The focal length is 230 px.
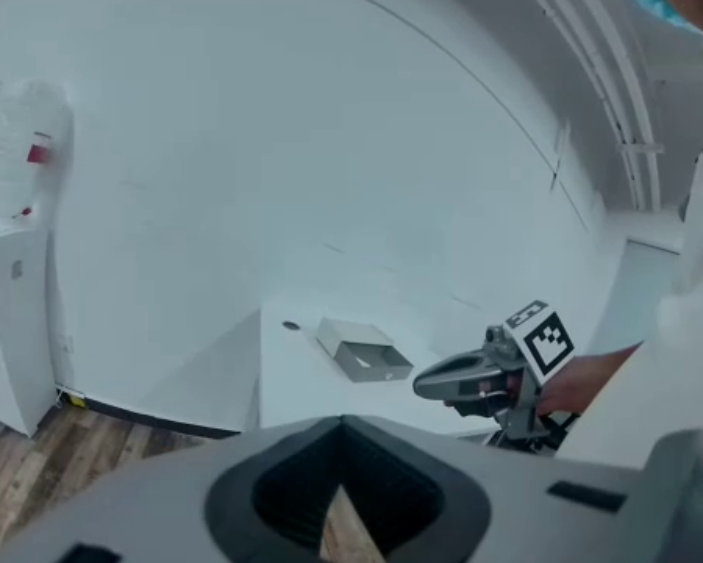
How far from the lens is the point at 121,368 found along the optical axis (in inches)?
25.13

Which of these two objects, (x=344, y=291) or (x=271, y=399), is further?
(x=344, y=291)

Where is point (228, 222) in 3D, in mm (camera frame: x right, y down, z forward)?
(-400, -199, 714)

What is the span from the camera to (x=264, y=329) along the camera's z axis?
667mm

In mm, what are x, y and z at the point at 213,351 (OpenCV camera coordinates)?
(-515, 254, 771)

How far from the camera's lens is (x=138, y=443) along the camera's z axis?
0.611m

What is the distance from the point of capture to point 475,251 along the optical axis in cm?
111.9

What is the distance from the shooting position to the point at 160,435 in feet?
2.312

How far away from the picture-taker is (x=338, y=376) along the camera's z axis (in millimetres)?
574

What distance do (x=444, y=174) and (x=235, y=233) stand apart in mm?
878

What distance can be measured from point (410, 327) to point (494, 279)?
592 millimetres

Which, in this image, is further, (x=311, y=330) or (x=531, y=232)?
(x=531, y=232)

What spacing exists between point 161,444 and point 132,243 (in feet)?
2.684

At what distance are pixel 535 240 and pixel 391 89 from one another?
1213mm

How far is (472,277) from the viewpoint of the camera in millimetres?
1151

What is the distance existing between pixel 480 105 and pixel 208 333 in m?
1.576

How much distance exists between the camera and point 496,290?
1.247 metres

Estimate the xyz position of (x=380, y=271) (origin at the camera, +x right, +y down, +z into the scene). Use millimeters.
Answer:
(117, -42, 954)

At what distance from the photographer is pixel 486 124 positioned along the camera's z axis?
989 mm

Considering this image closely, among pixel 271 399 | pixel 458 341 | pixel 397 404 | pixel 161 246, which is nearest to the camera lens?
pixel 271 399

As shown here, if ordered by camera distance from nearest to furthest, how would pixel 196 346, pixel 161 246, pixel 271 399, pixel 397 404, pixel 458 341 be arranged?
1. pixel 271 399
2. pixel 397 404
3. pixel 161 246
4. pixel 196 346
5. pixel 458 341

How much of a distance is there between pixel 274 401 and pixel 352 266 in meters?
0.601
